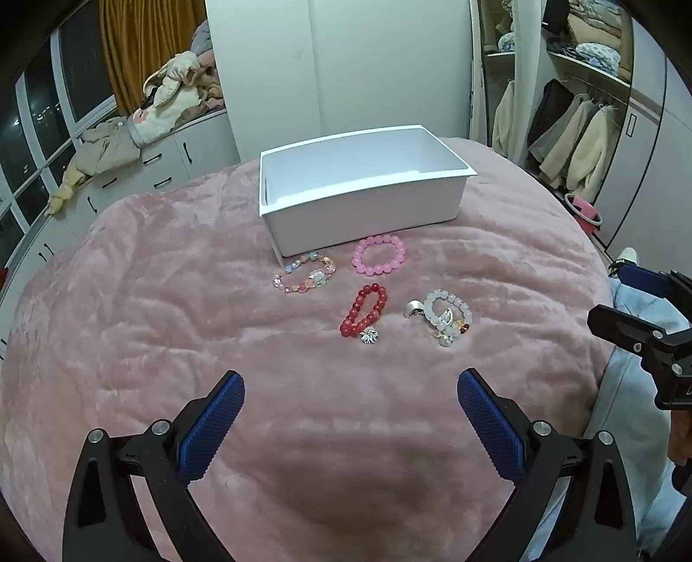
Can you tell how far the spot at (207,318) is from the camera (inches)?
11.9 inches
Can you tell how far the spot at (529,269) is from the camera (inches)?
12.2 inches
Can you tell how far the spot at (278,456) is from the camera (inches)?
8.2 inches
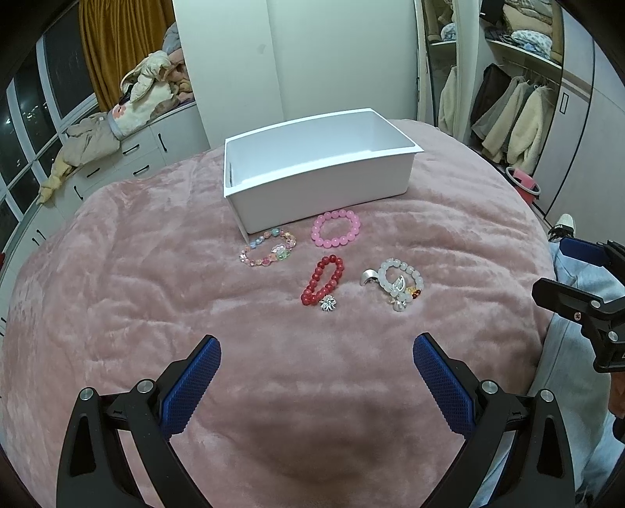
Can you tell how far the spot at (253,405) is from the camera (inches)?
8.3 inches
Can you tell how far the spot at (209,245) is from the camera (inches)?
13.6 inches
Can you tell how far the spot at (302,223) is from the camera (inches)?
14.3 inches
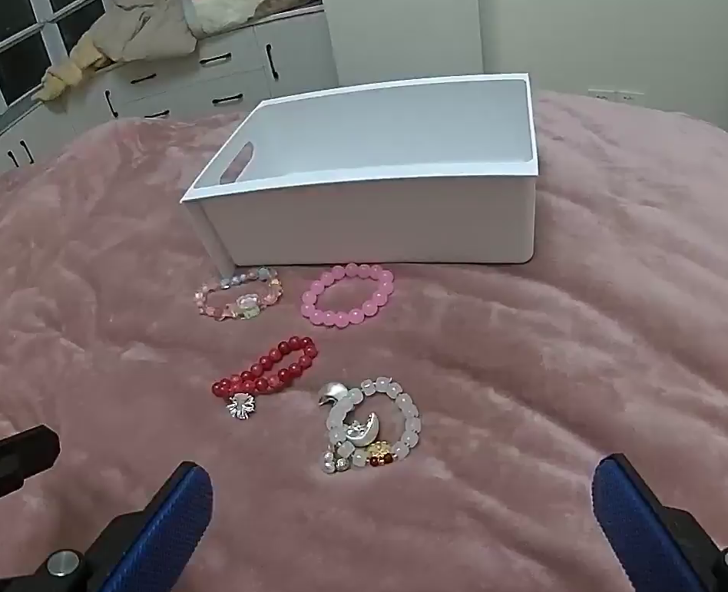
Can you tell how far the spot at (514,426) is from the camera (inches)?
10.5 inches
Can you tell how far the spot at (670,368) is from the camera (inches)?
10.3 inches
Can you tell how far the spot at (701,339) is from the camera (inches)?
10.5 inches
